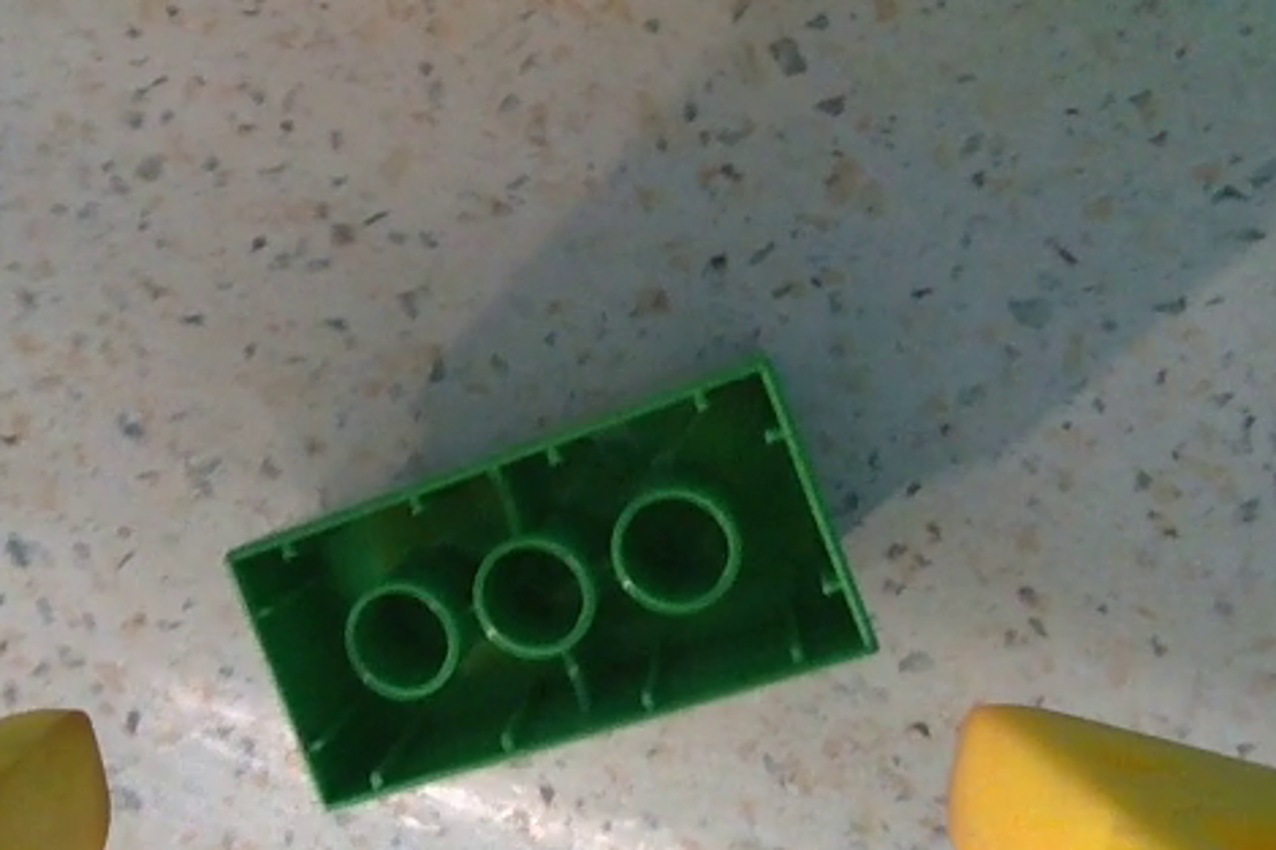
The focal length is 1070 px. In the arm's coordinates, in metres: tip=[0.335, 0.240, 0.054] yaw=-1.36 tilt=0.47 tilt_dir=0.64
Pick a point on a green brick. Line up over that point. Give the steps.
Green brick: at (642, 563)
Where the gripper would land: (567, 682)
Gap right in the picture ~ 0.008 m
Gap up in the picture ~ 0.013 m
Picture right, in the arm's axes = (cos(yaw), sin(yaw)) = (cos(-1.36), sin(-1.36)) = (0.209, -0.978)
Picture up, in the arm's axes = (-sin(yaw), cos(yaw)) = (0.978, 0.209)
Move = gap right * picture right + gap up * picture up = 0.008 * (0.209, -0.978) + 0.013 * (0.978, 0.209) = (0.014, -0.005) m
Target = tip + move = (0.335, 0.240) + (0.014, -0.005) = (0.349, 0.235) m
Length of the move = sqrt(0.014**2 + (-0.005)**2) = 0.015 m
Lined up to begin with (within 0.02 m)? 0.015 < 0.02, so yes
